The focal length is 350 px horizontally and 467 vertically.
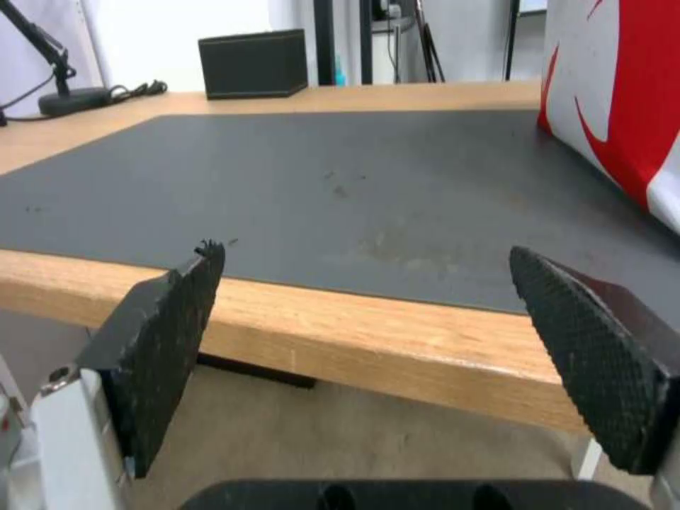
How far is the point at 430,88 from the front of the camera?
0.685 metres

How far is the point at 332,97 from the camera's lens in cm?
68.4

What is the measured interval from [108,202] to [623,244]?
1.458 feet

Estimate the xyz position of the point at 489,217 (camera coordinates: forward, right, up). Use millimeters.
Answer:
(264, 114, 20)

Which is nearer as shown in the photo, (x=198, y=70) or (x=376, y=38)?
(x=198, y=70)

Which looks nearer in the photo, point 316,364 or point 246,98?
point 316,364

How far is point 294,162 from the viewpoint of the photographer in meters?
0.394

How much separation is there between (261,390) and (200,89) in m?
0.758

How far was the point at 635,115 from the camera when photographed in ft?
0.714

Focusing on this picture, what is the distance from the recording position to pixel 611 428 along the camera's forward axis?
0.079 m

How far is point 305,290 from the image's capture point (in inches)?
8.59

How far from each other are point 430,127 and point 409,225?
9.17 inches

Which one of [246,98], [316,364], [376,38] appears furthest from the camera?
[376,38]

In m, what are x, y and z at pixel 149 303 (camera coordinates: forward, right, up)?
(0.089, -0.050, -0.010)

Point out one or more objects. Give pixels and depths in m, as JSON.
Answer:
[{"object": "bag", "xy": [616, 107], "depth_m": 0.230}]

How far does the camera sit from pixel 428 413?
3.549ft

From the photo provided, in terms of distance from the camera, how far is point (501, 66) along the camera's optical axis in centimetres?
259.9
